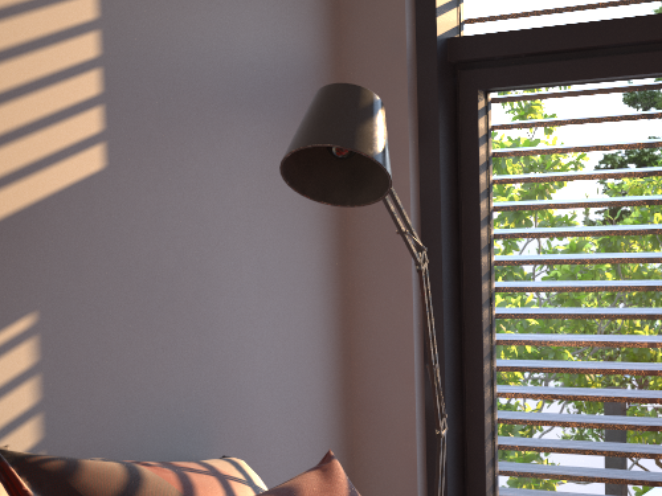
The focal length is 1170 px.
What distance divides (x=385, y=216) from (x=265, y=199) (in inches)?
14.9

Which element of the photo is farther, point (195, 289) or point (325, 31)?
point (325, 31)

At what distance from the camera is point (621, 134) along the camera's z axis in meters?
2.86

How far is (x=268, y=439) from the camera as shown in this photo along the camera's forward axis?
9.04 feet

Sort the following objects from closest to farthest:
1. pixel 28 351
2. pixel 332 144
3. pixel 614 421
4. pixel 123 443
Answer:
pixel 332 144 → pixel 28 351 → pixel 123 443 → pixel 614 421

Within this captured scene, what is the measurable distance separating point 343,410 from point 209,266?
66 cm

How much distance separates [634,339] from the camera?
112 inches

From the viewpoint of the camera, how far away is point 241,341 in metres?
2.68

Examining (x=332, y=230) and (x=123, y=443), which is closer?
(x=123, y=443)

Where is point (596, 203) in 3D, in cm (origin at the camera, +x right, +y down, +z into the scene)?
(66, -11, 289)

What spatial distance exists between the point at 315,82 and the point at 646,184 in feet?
2.81

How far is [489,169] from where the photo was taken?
305 centimetres

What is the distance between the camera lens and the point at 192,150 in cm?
256

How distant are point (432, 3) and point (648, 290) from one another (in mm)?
901

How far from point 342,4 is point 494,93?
45 centimetres

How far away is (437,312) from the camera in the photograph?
299 cm

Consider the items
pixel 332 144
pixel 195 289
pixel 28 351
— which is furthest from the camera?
pixel 195 289

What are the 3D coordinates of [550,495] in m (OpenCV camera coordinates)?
(0.57, 0.64, 2.96)

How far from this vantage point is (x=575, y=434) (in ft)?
9.59

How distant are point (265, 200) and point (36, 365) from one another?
31.0 inches

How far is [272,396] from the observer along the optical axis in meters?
2.77

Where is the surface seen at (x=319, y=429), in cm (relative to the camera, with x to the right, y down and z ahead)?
(-3, 46, 294)
